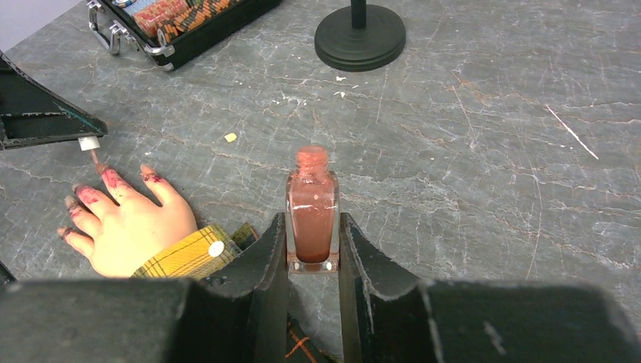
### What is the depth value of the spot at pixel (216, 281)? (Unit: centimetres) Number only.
7

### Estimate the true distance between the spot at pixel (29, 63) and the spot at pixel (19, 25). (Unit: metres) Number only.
0.16

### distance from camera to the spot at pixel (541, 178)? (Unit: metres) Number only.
0.28

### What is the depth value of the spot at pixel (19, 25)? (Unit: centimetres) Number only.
56

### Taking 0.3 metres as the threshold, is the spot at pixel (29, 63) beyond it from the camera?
Yep

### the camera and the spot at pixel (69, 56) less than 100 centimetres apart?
Yep

